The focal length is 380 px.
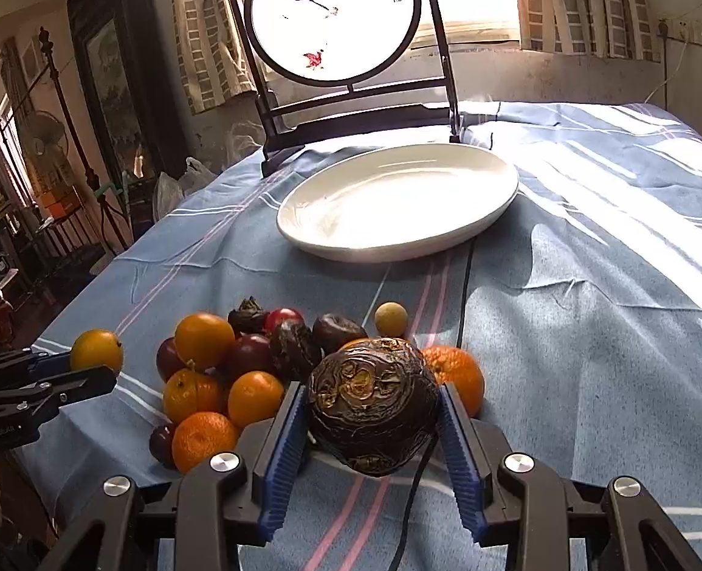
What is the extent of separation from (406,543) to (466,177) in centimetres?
38.1

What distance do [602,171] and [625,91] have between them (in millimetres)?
861

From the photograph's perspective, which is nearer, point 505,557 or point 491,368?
point 505,557

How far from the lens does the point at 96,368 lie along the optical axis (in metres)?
0.188

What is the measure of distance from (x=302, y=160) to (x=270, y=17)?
0.281 metres

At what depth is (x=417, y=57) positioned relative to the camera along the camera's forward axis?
3.651 feet

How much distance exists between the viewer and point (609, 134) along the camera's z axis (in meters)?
0.479

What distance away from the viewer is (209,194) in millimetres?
624

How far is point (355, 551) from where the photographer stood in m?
0.138

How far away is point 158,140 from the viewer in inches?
59.03

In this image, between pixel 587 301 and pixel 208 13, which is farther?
pixel 208 13

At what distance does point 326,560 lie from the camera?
0.441ft

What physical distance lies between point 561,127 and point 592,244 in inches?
15.39

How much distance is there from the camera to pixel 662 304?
0.660ft

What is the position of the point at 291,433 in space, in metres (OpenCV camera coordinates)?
(-0.017, 0.040, 0.095)

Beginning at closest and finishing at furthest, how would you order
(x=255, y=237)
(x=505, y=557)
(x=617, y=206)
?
1. (x=505, y=557)
2. (x=617, y=206)
3. (x=255, y=237)

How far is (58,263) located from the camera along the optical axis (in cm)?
271.8

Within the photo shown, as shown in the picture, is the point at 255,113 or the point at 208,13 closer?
the point at 208,13

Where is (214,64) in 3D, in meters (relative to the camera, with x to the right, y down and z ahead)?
(-0.526, -0.837, 1.172)

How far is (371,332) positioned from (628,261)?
0.732ft

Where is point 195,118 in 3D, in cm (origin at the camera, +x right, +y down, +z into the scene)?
(-74.2, -78.5, 153.6)

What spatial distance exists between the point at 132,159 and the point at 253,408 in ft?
6.341

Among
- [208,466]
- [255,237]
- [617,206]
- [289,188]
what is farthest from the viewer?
[289,188]
